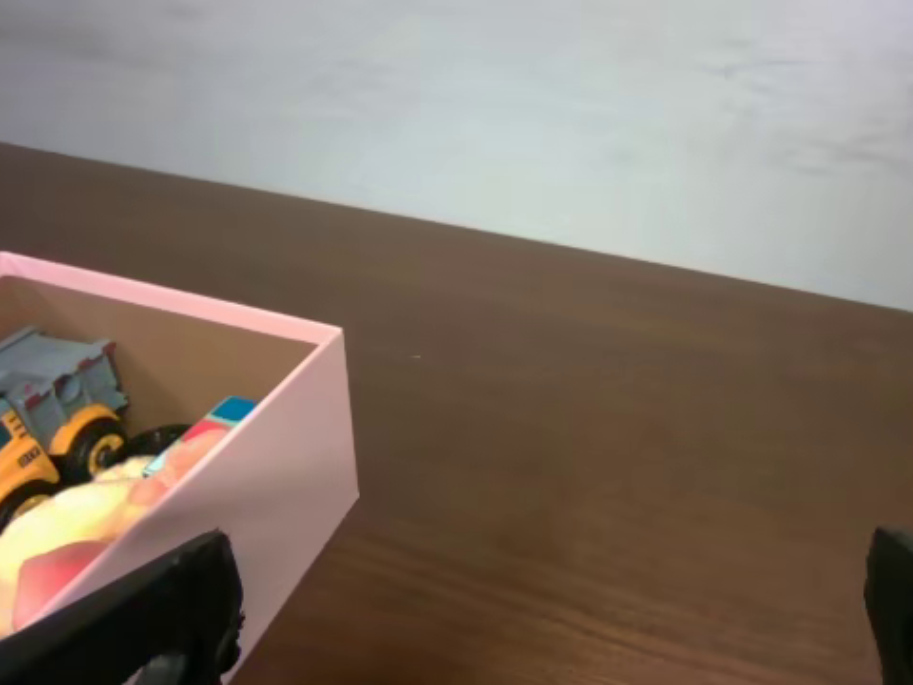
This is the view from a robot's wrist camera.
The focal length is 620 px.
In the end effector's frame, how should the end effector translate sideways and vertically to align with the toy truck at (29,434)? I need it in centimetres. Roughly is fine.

22 cm to the left and 8 cm down

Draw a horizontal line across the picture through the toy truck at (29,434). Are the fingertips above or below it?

below

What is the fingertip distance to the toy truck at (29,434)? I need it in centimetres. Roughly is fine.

28 cm

